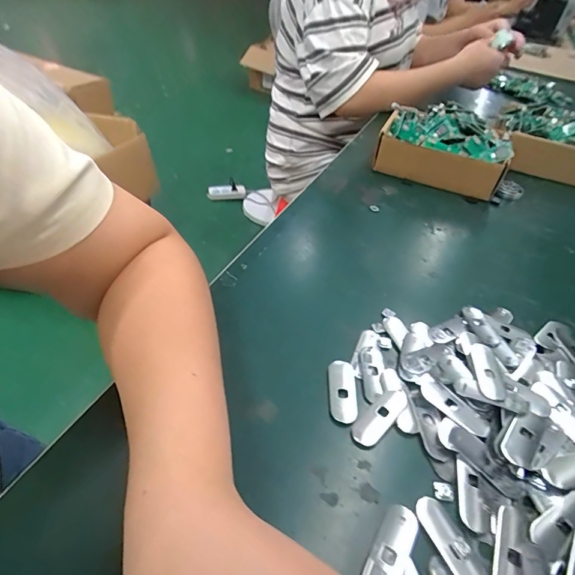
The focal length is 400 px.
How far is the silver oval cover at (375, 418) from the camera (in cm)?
27.4
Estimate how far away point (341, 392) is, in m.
0.285
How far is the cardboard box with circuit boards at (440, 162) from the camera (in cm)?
54.7
